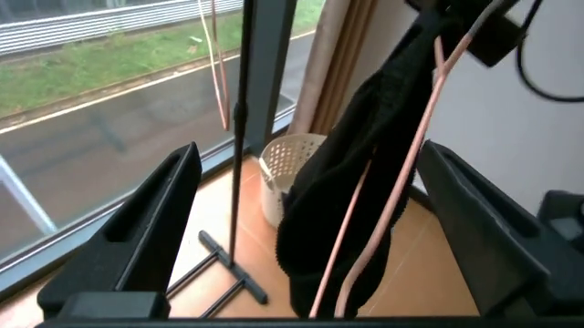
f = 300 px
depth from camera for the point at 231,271 Roughly 1.195 m.
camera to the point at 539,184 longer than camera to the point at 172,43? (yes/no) Yes.
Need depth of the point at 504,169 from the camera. Roughly 1.275 m.
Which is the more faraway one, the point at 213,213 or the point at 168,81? The point at 213,213.
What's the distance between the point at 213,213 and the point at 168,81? Roughly 0.628 m.
